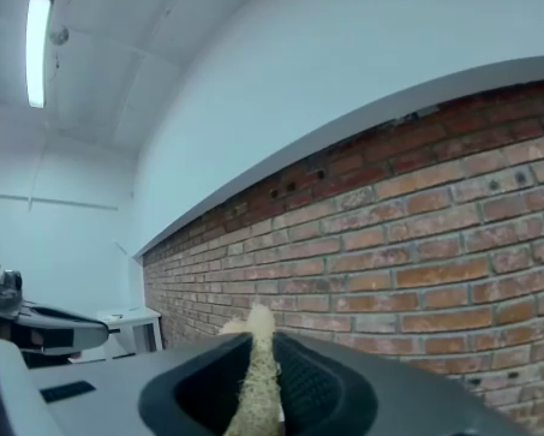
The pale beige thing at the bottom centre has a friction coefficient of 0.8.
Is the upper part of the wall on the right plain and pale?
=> Yes, the upper part of that wall is plain and pale.
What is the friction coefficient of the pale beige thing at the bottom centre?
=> Its friction coefficient is 0.8.
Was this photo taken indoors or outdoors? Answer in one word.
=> Indoors
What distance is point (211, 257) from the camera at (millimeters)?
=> 909
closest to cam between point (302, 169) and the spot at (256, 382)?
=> spot at (256, 382)
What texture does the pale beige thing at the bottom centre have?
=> Rough and fuzzy
